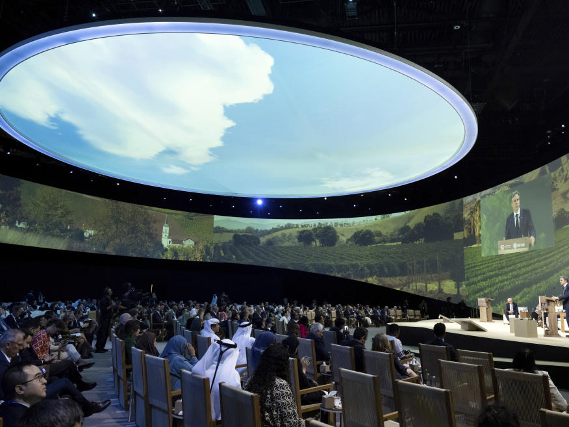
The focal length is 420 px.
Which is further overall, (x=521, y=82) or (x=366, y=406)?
(x=521, y=82)

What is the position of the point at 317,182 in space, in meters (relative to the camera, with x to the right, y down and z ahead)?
(1.15, -1.09, 14.73)

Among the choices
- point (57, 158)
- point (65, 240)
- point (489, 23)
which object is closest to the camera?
point (489, 23)

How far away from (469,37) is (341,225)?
49.4 ft

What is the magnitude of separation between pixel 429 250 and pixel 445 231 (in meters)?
1.38

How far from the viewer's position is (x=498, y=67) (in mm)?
9890

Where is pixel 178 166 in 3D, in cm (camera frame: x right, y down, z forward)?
(-316, -141, 1259)

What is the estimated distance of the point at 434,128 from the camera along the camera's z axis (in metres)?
9.78

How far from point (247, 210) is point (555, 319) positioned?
17059 millimetres

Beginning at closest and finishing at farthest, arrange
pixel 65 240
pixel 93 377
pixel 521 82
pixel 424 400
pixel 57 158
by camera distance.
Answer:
pixel 424 400, pixel 93 377, pixel 521 82, pixel 57 158, pixel 65 240

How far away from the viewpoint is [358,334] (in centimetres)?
561

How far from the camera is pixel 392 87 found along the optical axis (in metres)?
7.96

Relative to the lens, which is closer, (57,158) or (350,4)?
(350,4)

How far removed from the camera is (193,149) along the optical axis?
11.1 metres

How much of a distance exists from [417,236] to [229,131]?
14186 mm

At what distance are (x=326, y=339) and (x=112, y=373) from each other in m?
4.24

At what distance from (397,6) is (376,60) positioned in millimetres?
3098

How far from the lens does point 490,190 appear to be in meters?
16.2

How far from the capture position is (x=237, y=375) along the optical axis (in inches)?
161

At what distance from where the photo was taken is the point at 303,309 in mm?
19028

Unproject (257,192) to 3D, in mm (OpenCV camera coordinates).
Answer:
(-1053, -813, 16521)

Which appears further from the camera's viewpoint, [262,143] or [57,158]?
[57,158]

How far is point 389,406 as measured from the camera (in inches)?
175
